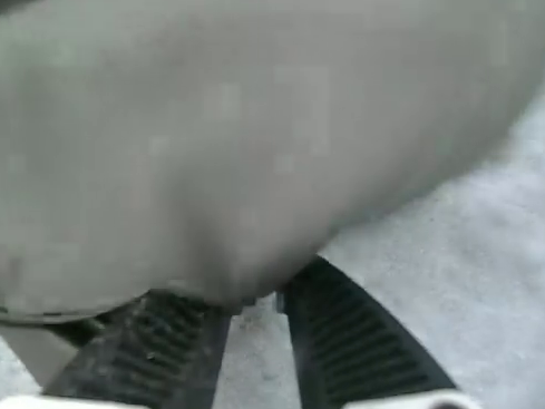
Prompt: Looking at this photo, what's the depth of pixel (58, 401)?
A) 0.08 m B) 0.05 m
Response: A

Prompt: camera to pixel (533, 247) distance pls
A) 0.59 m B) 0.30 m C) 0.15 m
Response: C

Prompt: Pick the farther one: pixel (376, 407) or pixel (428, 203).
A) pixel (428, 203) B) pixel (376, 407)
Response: A

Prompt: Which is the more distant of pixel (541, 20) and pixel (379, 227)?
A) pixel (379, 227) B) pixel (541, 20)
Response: A

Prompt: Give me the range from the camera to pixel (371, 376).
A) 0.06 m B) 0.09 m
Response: B

